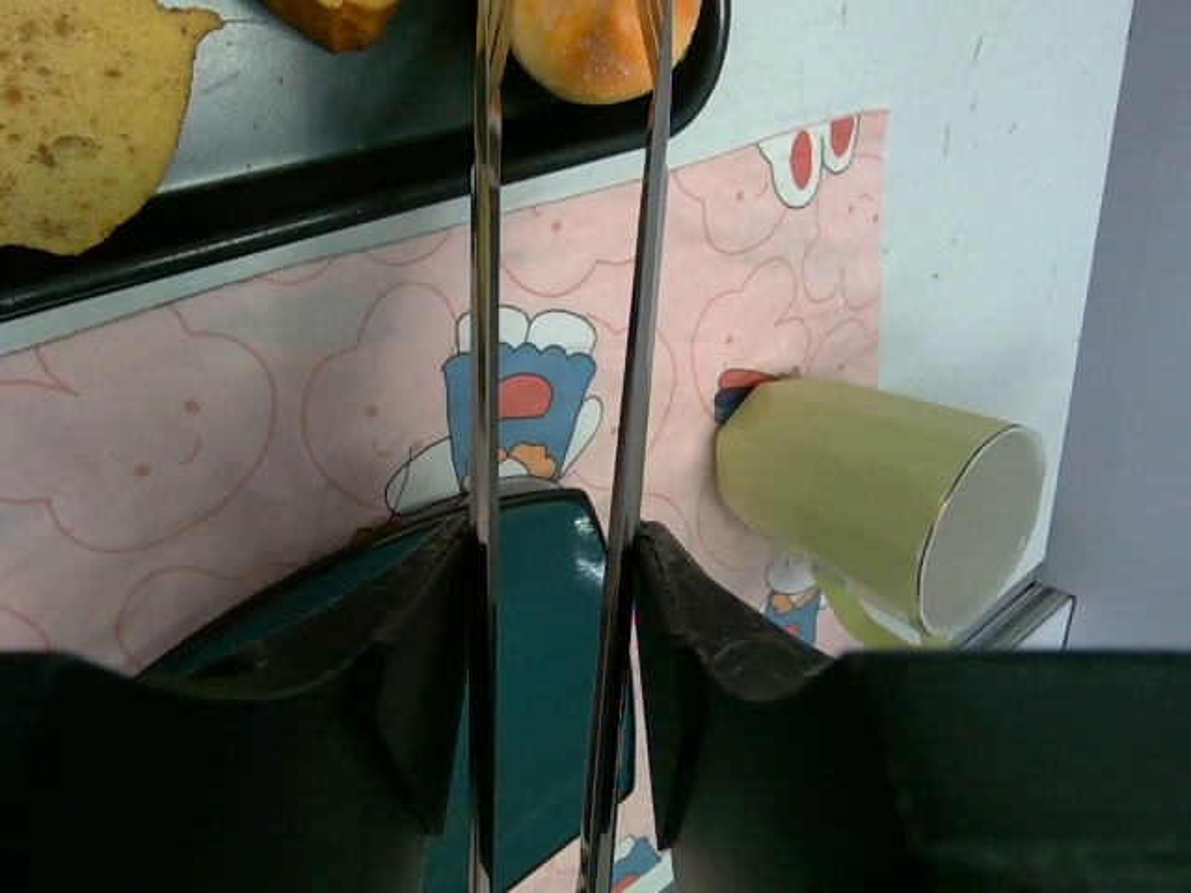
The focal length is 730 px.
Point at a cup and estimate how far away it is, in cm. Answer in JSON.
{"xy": [907, 497], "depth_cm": 24.7}
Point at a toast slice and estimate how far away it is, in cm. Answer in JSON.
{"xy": [97, 75], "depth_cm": 14.8}
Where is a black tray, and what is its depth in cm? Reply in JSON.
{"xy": [307, 140], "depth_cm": 19.6}
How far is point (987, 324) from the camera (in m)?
0.44
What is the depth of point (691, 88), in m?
0.24
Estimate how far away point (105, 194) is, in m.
0.15
